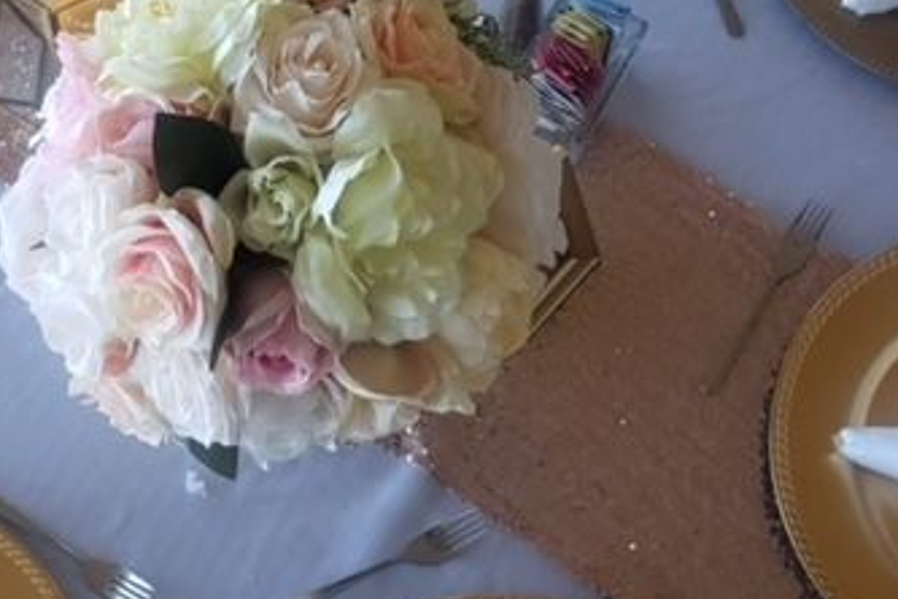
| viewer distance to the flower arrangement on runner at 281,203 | 126 cm. |
